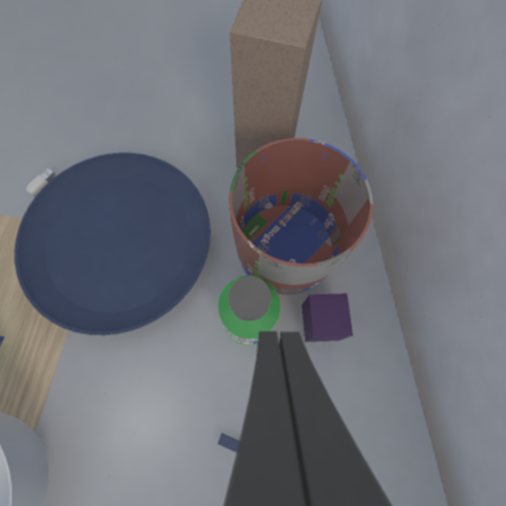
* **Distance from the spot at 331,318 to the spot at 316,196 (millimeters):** 123
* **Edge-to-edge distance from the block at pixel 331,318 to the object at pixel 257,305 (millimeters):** 28
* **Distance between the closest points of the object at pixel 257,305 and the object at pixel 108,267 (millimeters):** 37
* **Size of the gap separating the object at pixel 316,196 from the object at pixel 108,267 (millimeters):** 26
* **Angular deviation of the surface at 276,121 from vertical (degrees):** 0
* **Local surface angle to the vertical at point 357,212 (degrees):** 1
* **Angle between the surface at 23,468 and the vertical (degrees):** 5
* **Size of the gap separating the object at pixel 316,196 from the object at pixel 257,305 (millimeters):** 6
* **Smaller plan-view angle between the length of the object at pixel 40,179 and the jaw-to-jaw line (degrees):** 54
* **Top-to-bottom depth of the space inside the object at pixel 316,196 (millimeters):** 108
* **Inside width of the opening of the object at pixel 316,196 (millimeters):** 104
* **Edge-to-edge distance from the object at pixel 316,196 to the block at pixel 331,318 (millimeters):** 9
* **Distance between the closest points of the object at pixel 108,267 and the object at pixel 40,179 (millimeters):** 12
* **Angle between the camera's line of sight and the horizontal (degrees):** 71
